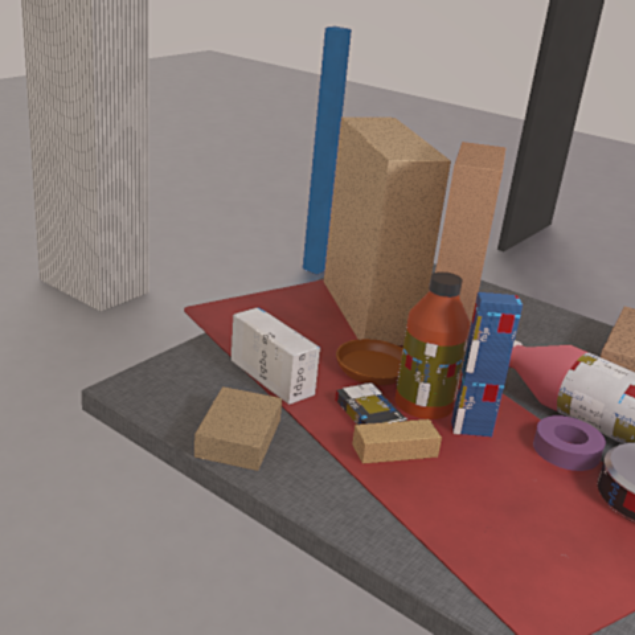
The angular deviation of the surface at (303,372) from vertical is 0°.
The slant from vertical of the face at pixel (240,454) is 0°.
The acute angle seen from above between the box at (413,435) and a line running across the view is 16°.
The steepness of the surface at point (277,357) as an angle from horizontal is 90°.
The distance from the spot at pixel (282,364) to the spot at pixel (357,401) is 3.3 inches.
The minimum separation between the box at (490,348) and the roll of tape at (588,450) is 1.5 inches.
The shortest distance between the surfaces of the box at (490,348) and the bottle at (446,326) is 0.4 inches.
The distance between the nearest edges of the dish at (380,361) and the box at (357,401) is 0.4 inches.
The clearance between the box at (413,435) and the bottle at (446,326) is 1.4 inches.
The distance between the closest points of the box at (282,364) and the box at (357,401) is 0.9 inches.
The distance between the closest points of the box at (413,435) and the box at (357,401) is 0.4 inches.
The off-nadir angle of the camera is 63°.
